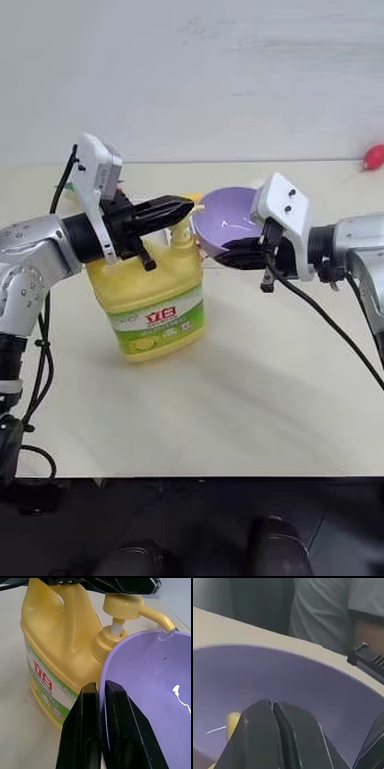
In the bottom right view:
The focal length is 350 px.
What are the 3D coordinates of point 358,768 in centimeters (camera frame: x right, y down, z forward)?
(2.9, 4.0, 15.0)

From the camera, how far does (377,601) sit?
2.741ft

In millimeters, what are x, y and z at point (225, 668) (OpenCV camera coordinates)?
(-44, -4, 237)

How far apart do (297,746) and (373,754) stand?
3.69 inches

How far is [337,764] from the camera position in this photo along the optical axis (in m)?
0.068

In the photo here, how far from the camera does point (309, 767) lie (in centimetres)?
6.5

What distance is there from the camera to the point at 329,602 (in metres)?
0.914

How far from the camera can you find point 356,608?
33.61 inches

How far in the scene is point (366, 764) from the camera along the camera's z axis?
0.151m

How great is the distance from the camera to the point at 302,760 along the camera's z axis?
0.066 metres

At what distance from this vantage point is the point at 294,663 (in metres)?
0.254

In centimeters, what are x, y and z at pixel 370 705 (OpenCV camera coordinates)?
(5.1, 2.0, 22.6)

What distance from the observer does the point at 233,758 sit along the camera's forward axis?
67 mm

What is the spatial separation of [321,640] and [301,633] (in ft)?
0.207

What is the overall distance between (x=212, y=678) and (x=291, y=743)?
0.553ft
